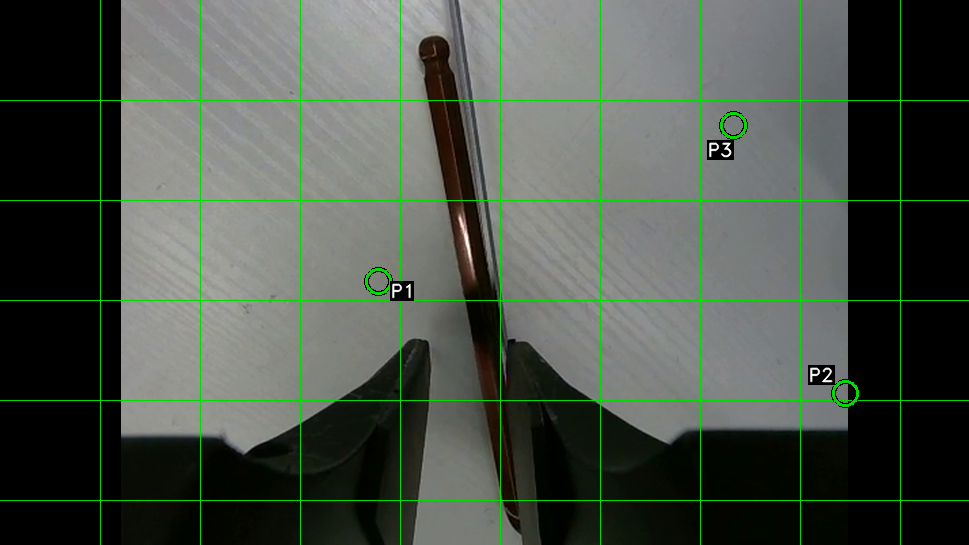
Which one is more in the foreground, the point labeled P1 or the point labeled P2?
the point labeled P1
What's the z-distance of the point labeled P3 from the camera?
approx. 16 centimetres
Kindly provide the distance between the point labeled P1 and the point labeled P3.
approx. 11 centimetres
